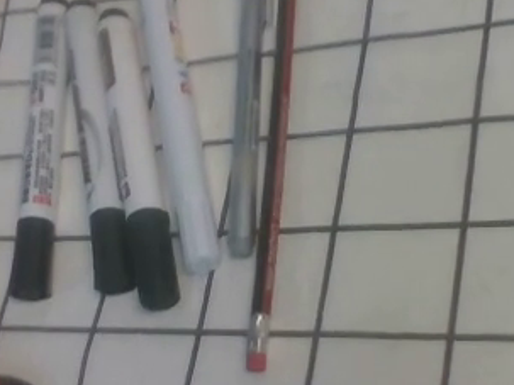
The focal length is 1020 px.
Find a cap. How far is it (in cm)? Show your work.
Position in the image: (33, 260)
Opposite edges: (28, 301), (35, 218)
Size in pixels = √((35 - 28)² + (301 - 218)²) = 83 px
Actual size ≈ 3.4 cm
Depth = focal length × actual size / size in pixels = 1020 × 3.4 / 83 = 41.8 cm
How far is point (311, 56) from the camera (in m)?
0.398
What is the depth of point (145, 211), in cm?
38.5
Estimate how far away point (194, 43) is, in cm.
42.8
